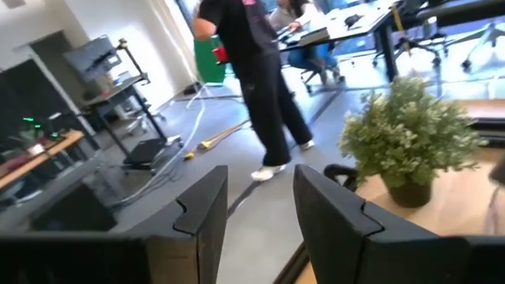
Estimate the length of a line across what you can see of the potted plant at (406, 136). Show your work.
Actual span ≈ 13.9 cm
Edge pixels: (384, 94), (430, 180)
Apparent span = √((430 - 384)² + (180 - 94)²) = 98 px
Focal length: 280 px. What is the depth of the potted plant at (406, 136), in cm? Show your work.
Depth = focal length · actual span / apparent span = 280 · 13.9 / 98 = 39.7 cm
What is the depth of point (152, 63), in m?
5.479
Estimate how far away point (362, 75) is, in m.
3.496
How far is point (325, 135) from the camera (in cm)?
264.3
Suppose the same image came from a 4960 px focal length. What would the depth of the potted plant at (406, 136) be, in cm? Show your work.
Depth = focal length · actual span / apparent span = 4960 · 13.9 / 98 = 703.5 cm
